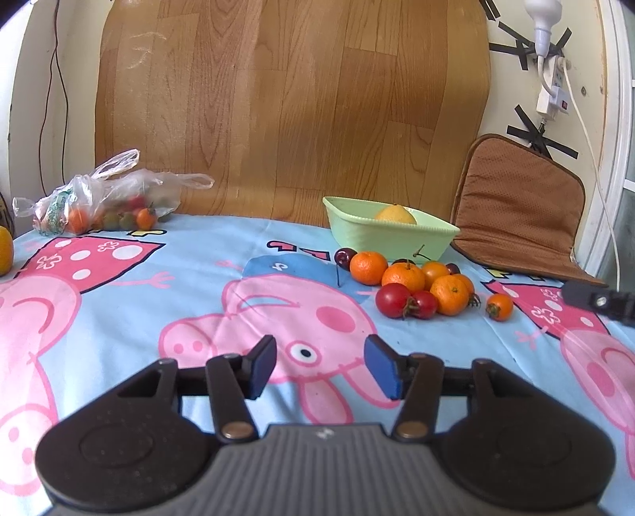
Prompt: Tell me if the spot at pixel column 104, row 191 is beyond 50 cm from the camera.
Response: No

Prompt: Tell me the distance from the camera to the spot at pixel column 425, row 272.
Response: Around 28.3 cm

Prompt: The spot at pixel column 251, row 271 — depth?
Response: Around 29.0 cm

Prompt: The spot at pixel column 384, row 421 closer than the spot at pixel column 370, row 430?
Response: No

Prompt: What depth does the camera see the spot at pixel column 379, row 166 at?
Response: Around 49.0 cm

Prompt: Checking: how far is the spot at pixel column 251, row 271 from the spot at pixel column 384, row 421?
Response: Around 19.7 cm

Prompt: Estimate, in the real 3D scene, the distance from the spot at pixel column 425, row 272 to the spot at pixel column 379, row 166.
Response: Around 27.9 cm

